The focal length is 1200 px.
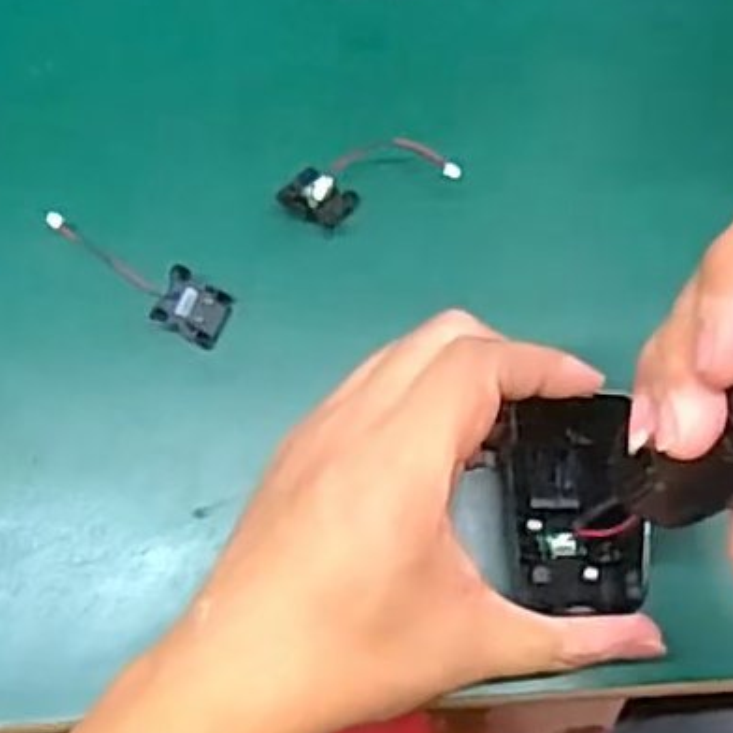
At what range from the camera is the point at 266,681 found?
34.0cm

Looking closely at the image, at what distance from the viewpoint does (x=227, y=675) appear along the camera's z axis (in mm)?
342

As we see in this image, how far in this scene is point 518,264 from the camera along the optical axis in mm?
436

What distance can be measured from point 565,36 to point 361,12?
7.5cm

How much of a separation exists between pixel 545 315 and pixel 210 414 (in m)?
0.126

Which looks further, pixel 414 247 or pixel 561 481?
pixel 414 247

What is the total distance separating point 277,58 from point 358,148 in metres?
0.046

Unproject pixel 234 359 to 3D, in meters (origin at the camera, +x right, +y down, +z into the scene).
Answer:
(-0.045, -0.002, 0.416)

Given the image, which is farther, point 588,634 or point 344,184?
point 344,184

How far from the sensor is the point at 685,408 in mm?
256

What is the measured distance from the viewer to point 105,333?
0.419 metres

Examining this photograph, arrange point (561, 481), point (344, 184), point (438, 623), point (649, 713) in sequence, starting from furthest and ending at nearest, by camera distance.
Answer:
point (649, 713)
point (344, 184)
point (561, 481)
point (438, 623)

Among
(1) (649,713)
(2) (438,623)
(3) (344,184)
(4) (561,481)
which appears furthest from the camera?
(1) (649,713)

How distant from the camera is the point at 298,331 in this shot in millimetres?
421

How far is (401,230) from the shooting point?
431 mm

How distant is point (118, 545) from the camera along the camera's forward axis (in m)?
0.405

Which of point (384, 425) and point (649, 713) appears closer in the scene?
point (384, 425)

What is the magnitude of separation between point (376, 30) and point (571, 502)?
18.4 cm

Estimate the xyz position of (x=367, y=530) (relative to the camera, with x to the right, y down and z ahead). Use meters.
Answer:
(0.001, 0.046, 0.333)

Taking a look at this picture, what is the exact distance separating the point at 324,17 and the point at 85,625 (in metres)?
0.230

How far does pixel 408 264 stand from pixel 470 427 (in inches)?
4.29

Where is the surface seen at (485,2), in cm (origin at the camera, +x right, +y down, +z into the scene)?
(4.4, -13.2, 44.1)

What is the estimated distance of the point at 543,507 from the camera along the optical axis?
38.1cm
